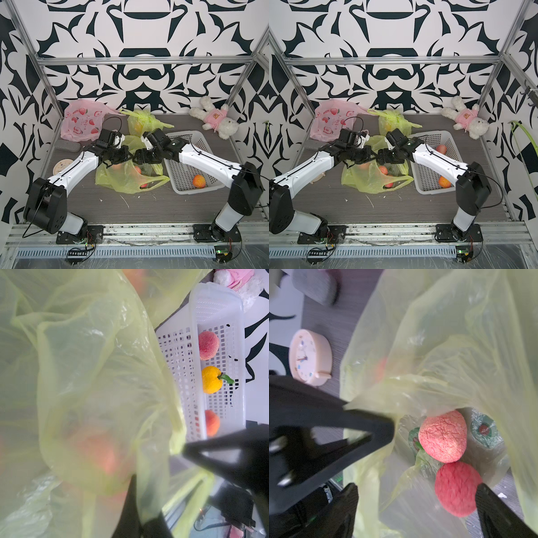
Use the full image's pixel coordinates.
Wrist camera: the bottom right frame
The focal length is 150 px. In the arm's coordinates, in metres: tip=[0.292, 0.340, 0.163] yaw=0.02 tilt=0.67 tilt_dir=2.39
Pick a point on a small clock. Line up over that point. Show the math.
Small clock: at (310, 357)
Going straight down, the gripper lands at: (460, 450)
Offset right in the image: about -0.350 m
Offset up in the image: about 0.146 m
Image right, in the arm's axes = (cos(yaw), sin(yaw)) = (cos(0.02), sin(0.02)) = (1.000, 0.020)
Image up, in the arm's axes = (-sin(yaw), cos(yaw)) = (-0.020, 1.000)
Move = offset right * image right + offset up * image up = -0.350 * (1.000, 0.020) + 0.146 * (-0.020, 1.000) = (-0.353, 0.139) m
Goal = tip + move = (0.292, 0.340) + (-0.353, 0.139) = (-0.061, 0.479) m
Distance to move = sqrt((-0.353)^2 + 0.139^2) = 0.379 m
Already lined up (within 0.02 m)? 0.379 >= 0.02, so no
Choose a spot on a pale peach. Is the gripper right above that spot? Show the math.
Pale peach: at (443, 436)
Going straight down, the gripper lands at: (460, 450)
Offset right in the image: about -0.017 m
Offset up in the image: about 0.015 m
Image right, in the arm's axes = (cos(yaw), sin(yaw)) = (cos(0.02), sin(0.02)) = (1.000, 0.020)
Image up, in the arm's axes = (-sin(yaw), cos(yaw)) = (-0.020, 1.000)
Move = offset right * image right + offset up * image up = -0.017 * (1.000, 0.020) + 0.015 * (-0.020, 1.000) = (-0.017, 0.015) m
Goal = tip + move = (0.292, 0.340) + (-0.017, 0.015) = (0.275, 0.355) m
Distance to move = sqrt((-0.017)^2 + 0.015^2) = 0.023 m
Lined up (within 0.02 m)? 0.023 >= 0.02, so no
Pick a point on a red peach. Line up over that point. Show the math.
Red peach: at (456, 487)
Going straight down, the gripper lands at: (460, 450)
Offset right in the image: about -0.002 m
Offset up in the image: about -0.037 m
Image right, in the arm's axes = (cos(yaw), sin(yaw)) = (cos(0.02), sin(0.02)) = (1.000, 0.020)
Image up, in the arm's axes = (-sin(yaw), cos(yaw)) = (-0.020, 1.000)
Move = offset right * image right + offset up * image up = -0.002 * (1.000, 0.020) + (-0.037) * (-0.020, 1.000) = (-0.001, -0.037) m
Goal = tip + move = (0.292, 0.340) + (-0.001, -0.037) = (0.291, 0.303) m
Distance to move = sqrt((-0.001)^2 + (-0.037)^2) = 0.037 m
Already lined up (within 0.02 m)? 0.037 >= 0.02, so no
